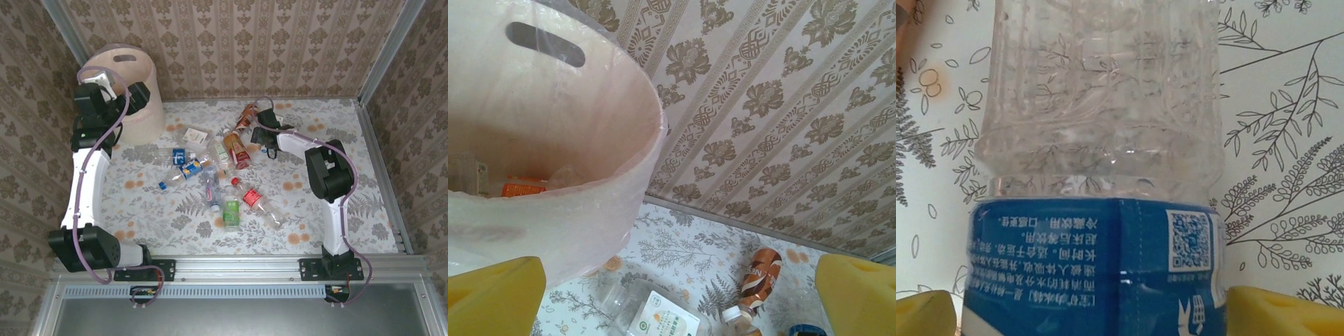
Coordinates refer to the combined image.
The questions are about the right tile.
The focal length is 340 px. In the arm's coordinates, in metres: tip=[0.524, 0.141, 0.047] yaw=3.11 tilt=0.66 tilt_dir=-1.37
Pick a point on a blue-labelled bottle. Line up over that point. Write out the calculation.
Blue-labelled bottle: pixel (1095, 177)
Where the gripper would land: (1089, 303)
Error right in the picture ≈ 0.000 m
Error up in the picture ≈ 0.041 m
Picture right, in the arm's axes = (cos(yaw), sin(yaw)) = (cos(3.11), sin(3.11)) = (-1.000, 0.032)
Picture up, in the arm's axes = (-sin(yaw), cos(yaw)) = (-0.032, -1.000)
Move = error right × picture right + error up × picture up = 0.000 × (-1.000, 0.032) + 0.041 × (-0.032, -1.000) = (-0.001, -0.041) m
Target = tip + move = (0.524, 0.141) + (-0.001, -0.041) = (0.523, 0.100) m
Distance to move = √((-0.001)² + (-0.041)²) = 0.041 m
Lined up to begin with (within 0.02 m)? 0.041 ≥ 0.02, so no
